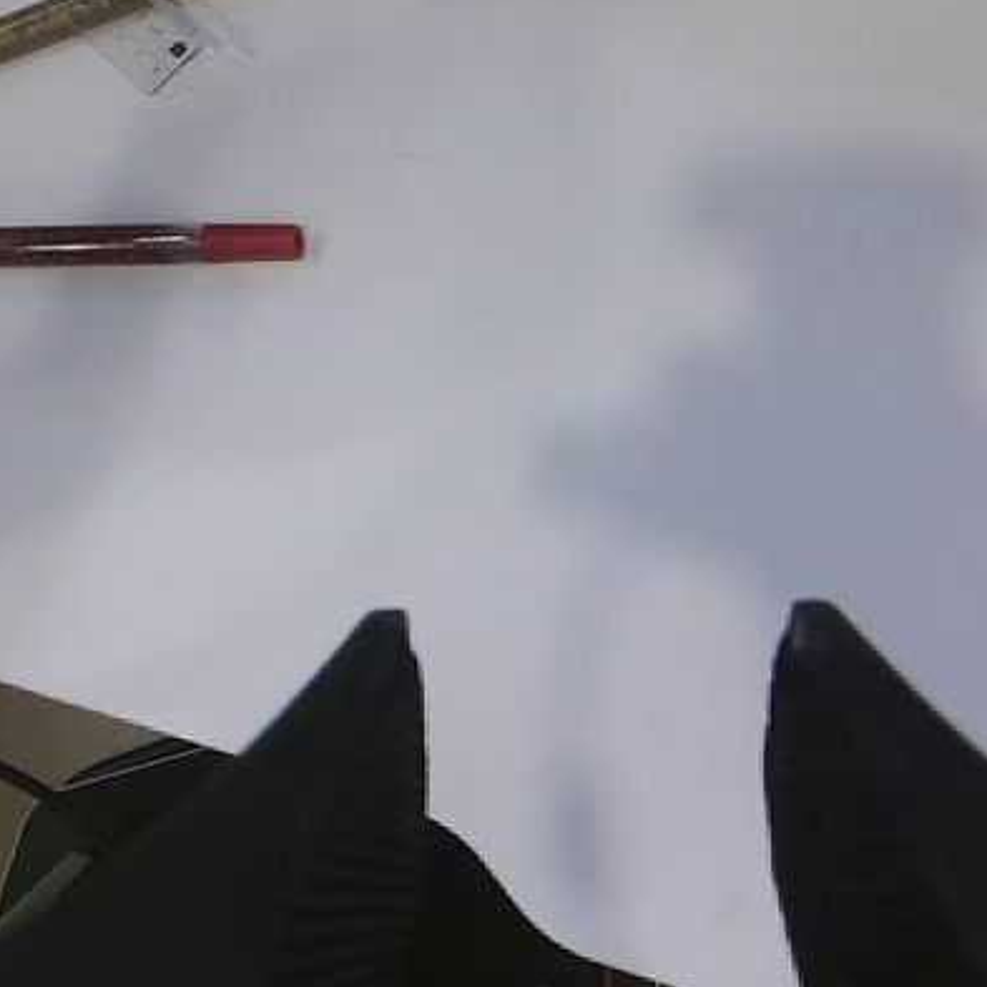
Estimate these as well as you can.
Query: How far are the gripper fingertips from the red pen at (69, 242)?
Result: From the fingertips, the distance to the red pen at (69, 242) comes to 37.1 cm.
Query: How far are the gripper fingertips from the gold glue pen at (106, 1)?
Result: From the fingertips, the distance to the gold glue pen at (106, 1) comes to 41.2 cm.
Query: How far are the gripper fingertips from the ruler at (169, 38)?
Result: From the fingertips, the distance to the ruler at (169, 38) comes to 38.9 cm.
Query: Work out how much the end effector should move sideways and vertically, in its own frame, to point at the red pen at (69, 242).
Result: Aligning the claw with the red pen at (69, 242) in the gripper's frame takes 17.6 cm to the left and 6.2 cm down.
